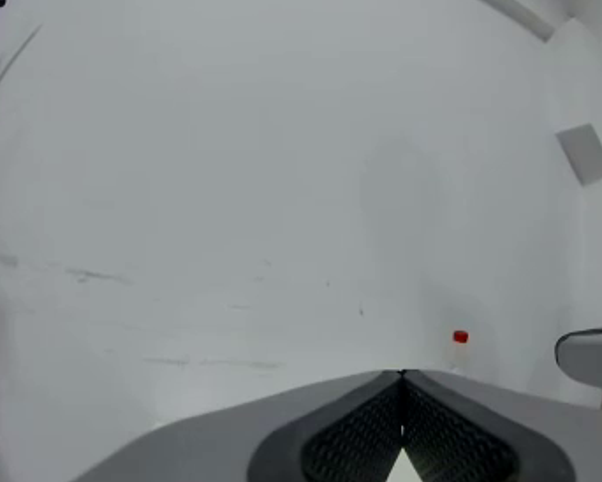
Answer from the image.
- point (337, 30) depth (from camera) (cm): 58.5
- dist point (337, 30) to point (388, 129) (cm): 30.6
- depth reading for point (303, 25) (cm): 58.1
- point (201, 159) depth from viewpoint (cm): 56.3
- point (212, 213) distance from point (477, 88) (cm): 79.9
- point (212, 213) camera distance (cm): 56.1
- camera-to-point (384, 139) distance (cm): 58.2
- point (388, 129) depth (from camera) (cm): 58.3
